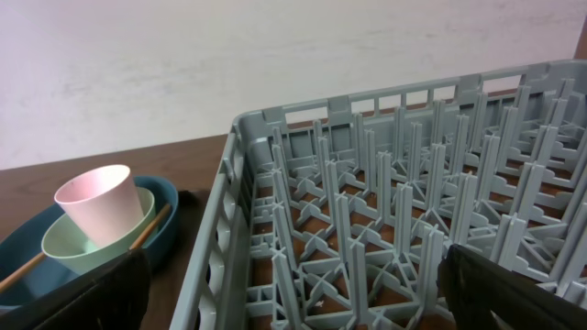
required lateral move for the small pink cup at (x=96, y=197): left
the grey rack at (x=463, y=160) L-R distance from jaws: 217 millimetres right
tool tip to the small pink cup at (x=96, y=197) along axis: 188 millimetres
jaw tip to the chopstick at (x=21, y=271) distance: 336 millimetres
